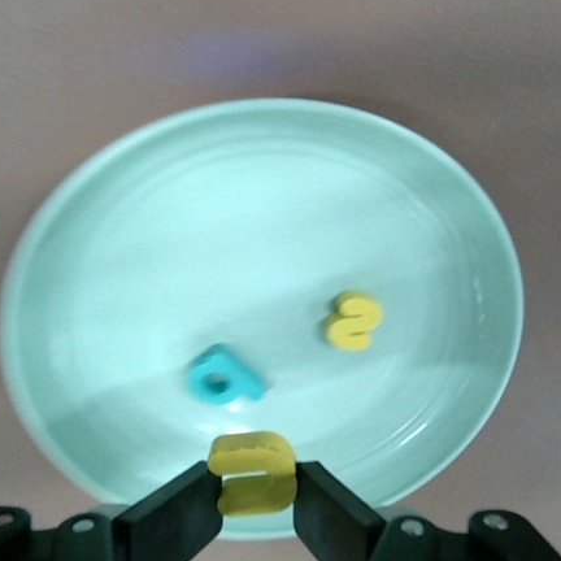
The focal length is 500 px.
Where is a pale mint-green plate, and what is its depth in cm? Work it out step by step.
Pixel: (218, 225)
Edges: (2, 300), (521, 302)
Size in the image = √((521 − 2)² + (302 − 300)²) = 519 px
True size ≈ 18.9 cm
Depth = focal length × true size / size in the image = 500 × 18.9 / 519 = 18.2 cm
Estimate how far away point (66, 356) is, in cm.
20.2
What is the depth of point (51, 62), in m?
0.163
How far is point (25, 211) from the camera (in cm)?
18.4
